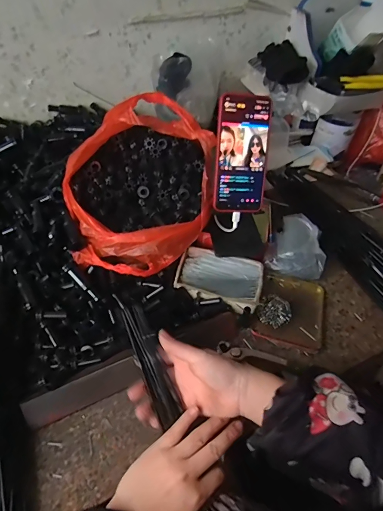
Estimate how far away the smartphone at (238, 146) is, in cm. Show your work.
Opposite edges: (245, 94), (238, 212)
Physical size across the view ≈ 17.3 cm
Size in pixels = √((245 − 238)² + (212 − 94)²) = 118 px
Focal length ≈ 340 px
Distance = focal length × physical size ÷ size in pixels = 340 × 17.3 ÷ 118 = 49.8 cm
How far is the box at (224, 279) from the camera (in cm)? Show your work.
Opposite edges: (176, 269), (261, 291)
Physical size across the view ≈ 13.4 cm
Size in pixels = √((261 − 176)² + (291 − 269)²) = 88 px
Distance = focal length × physical size ÷ size in pixels = 340 × 13.4 ÷ 88 = 51.8 cm
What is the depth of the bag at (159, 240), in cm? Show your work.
Opposite edges: (142, 93), (141, 276)
Physical size across the view ≈ 27.5 cm
Size in pixels = √((142 − 141)² + (276 − 93)²) = 183 px
Distance = focal length × physical size ÷ size in pixels = 340 × 27.5 ÷ 183 = 51.1 cm
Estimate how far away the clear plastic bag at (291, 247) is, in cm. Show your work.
Opposite edges: (298, 213), (298, 278)
Physical size across the view ≈ 11.0 cm
Size in pixels = 278 − 213 = 65 px
Distance = focal length × physical size ÷ size in pixels = 340 × 11.0 ÷ 65 = 57.5 cm
